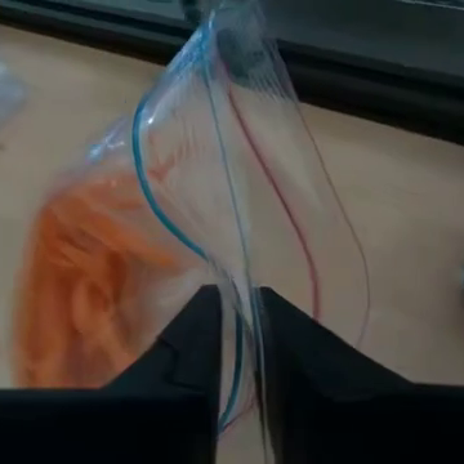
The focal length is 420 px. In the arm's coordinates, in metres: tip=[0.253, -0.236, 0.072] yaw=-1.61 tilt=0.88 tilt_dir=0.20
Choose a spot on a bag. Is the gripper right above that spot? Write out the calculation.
Bag: at (195, 205)
Going straight down, the gripper lands at: (265, 359)
Gap right in the picture ≈ -0.025 m
Gap up in the picture ≈ 0.065 m
Picture right, in the arm's axes = (cos(yaw), sin(yaw)) = (cos(-1.61), sin(-1.61)) = (-0.039, -0.999)
Picture up, in the arm's axes = (-sin(yaw), cos(yaw)) = (0.999, -0.039)
Move = gap right × picture right + gap up × picture up = -0.025 × (-0.039, -0.999) + 0.065 × (0.999, -0.039) = (0.066, 0.022) m
Goal = tip + move = (0.253, -0.236) + (0.066, 0.022) = (0.319, -0.214) m
Length of the move = √(0.066² + 0.022²) = 0.070 m
Lined up (within 0.02 m)? 0.070 ≥ 0.02, so no
